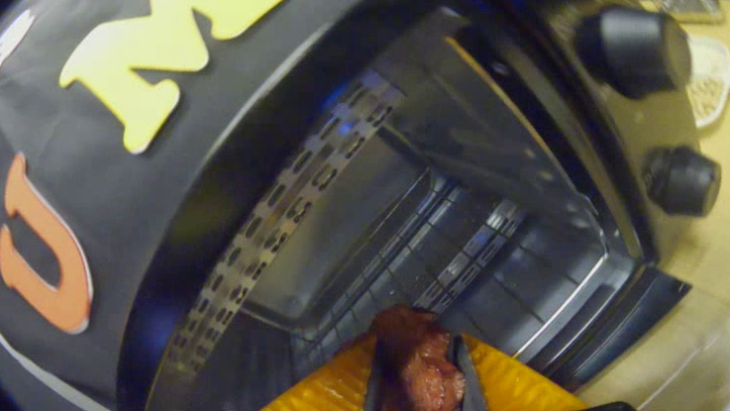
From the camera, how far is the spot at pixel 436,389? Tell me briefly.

Depth: 9.5 cm.

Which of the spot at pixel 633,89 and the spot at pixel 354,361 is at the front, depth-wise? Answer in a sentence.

The spot at pixel 633,89 is the nearer one.

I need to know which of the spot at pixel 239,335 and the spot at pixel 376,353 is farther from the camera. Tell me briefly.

The spot at pixel 239,335, I'd say.

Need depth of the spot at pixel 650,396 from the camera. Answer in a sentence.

The spot at pixel 650,396 sits about 7.3 cm away.

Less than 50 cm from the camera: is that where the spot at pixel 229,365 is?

yes

